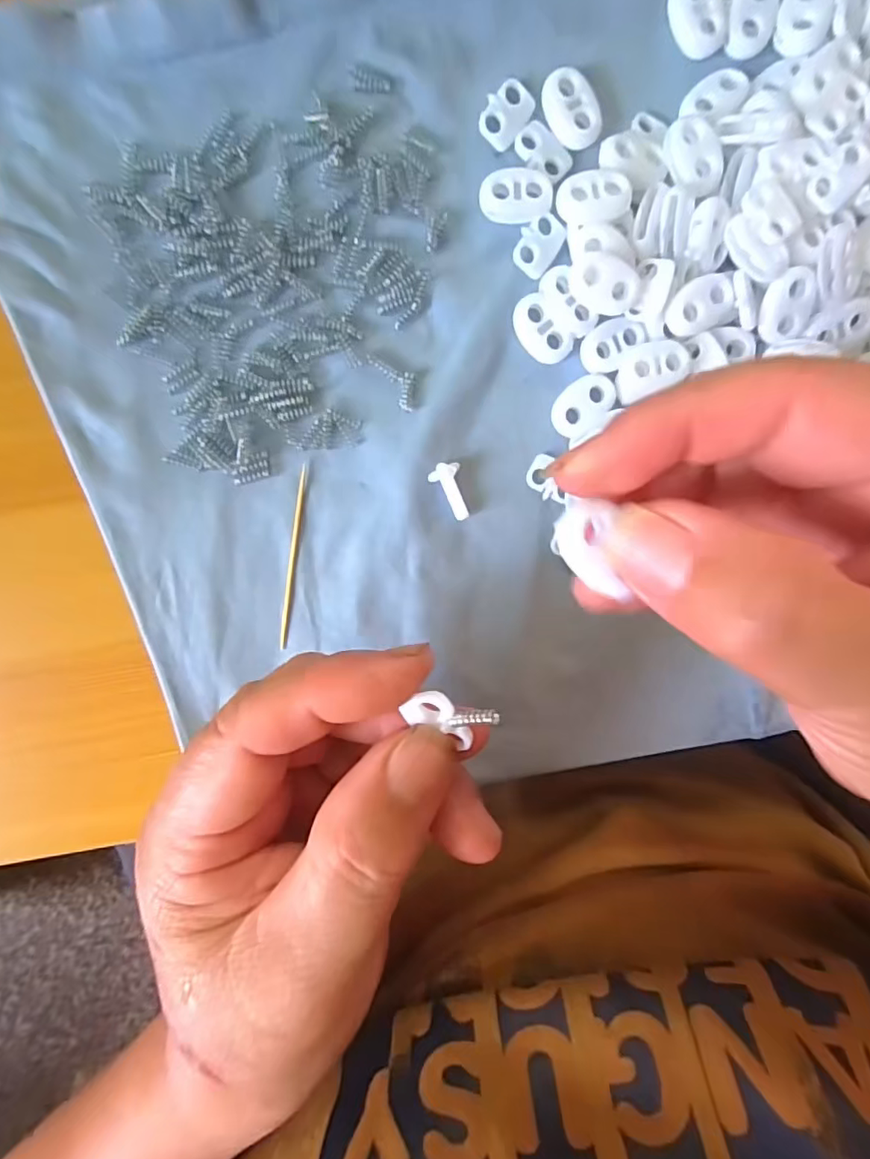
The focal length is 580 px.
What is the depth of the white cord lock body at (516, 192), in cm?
17.8
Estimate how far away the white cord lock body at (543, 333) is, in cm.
18.2
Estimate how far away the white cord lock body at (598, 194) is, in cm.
17.5
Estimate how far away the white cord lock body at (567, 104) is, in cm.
17.6
